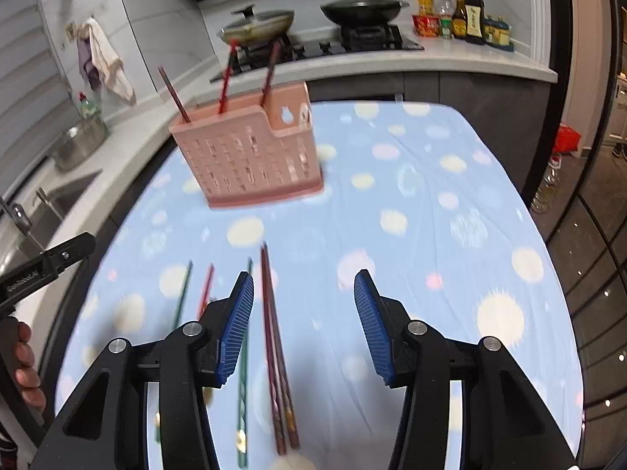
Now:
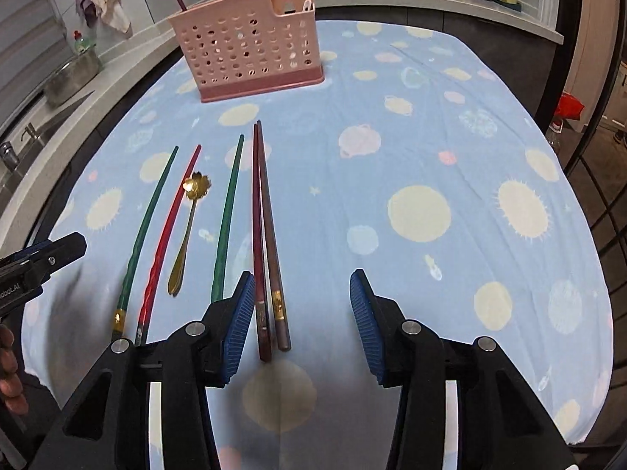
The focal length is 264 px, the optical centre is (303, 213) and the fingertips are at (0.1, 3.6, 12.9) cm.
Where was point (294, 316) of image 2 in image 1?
[301, 426]
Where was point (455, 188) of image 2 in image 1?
[438, 313]
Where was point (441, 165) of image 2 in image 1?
[428, 290]
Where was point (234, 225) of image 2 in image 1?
[251, 355]
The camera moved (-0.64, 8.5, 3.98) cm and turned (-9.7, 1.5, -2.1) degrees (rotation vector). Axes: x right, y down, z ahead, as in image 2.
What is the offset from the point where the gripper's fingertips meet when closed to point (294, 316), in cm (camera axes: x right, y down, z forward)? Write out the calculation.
In image 1: (301, 426)
Lens distortion: too large to triangulate
Estimated depth ≈ 15.9 cm
Right of the camera ≈ -0.6 cm
Down from the camera ≈ 6.5 cm
Offset = (right, down, depth) − fingertips = (-0.6, 6.5, 15.9) − (0.1, 3.6, 12.9) = (-0.7, 2.9, 3.0) cm
Would closing now pinch that exact spot? no
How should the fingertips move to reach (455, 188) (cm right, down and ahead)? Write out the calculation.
In image 1: (438, 313)
Lens distortion: too large to triangulate
Estimated depth ≈ 19.5 cm
Right of the camera ≈ 12.8 cm
Down from the camera ≈ -2.2 cm
Offset = (right, down, depth) − fingertips = (12.8, -2.2, 19.5) − (0.1, 3.6, 12.9) = (12.7, -5.8, 6.6) cm
Would closing now pinch that exact spot? no
